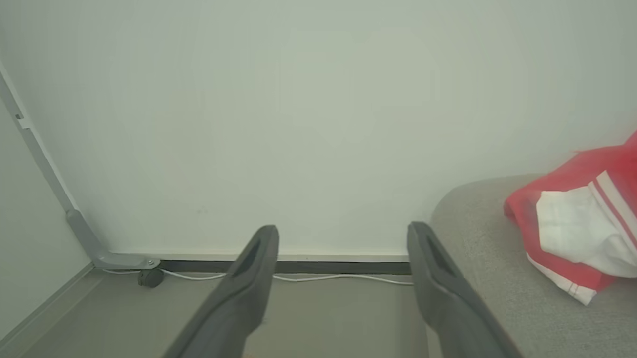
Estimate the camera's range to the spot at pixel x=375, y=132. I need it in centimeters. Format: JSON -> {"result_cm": 66.9}
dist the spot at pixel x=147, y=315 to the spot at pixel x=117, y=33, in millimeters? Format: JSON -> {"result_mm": 661}
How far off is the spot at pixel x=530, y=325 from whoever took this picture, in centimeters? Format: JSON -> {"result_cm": 26.6}
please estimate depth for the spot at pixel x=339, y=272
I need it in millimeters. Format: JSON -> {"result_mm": 853}
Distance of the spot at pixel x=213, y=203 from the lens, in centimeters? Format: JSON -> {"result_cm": 84.4}
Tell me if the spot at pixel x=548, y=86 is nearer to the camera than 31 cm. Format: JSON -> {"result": false}
